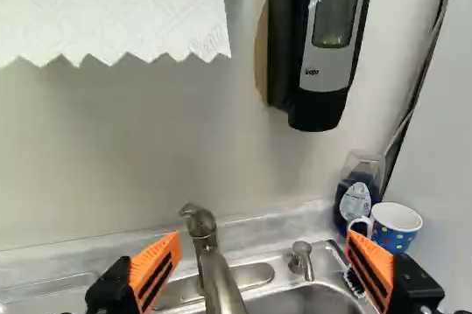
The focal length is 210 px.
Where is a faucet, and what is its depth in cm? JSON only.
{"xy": [304, 262], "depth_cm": 42.2}
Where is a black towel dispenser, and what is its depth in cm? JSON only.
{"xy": [318, 6], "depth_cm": 24.5}
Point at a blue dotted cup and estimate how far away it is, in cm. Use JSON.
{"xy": [394, 223], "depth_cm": 40.5}
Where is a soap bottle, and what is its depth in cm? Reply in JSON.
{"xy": [359, 188], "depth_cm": 44.4}
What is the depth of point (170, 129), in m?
0.363
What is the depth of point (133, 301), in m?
0.117
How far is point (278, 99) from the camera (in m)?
0.340
